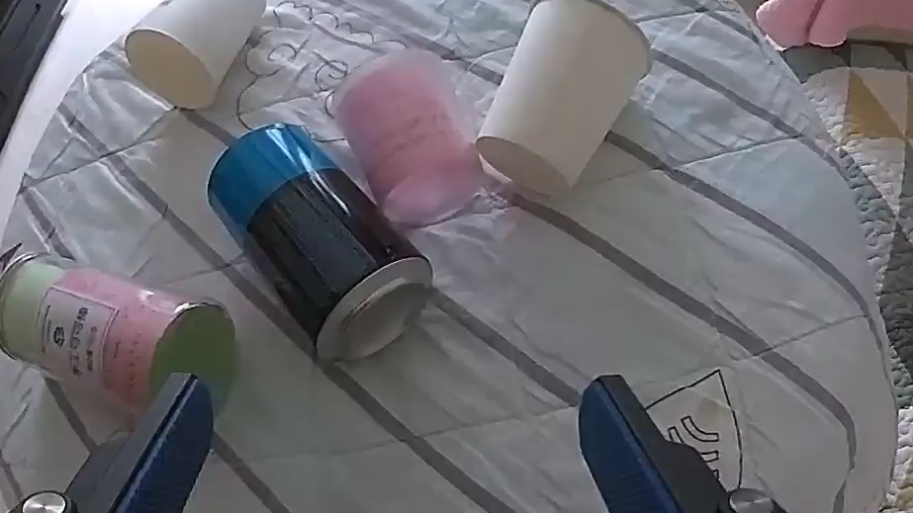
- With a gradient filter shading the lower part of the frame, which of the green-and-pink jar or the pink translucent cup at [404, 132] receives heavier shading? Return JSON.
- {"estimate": "the green-and-pink jar"}
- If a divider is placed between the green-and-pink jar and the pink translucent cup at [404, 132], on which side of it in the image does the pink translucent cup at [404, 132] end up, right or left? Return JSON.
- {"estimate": "right"}
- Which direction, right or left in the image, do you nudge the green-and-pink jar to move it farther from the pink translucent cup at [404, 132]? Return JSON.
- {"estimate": "left"}
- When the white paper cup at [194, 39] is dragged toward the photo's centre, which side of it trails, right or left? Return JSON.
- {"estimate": "left"}
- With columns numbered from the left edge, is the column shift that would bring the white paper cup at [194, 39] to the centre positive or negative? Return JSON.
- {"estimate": "positive"}
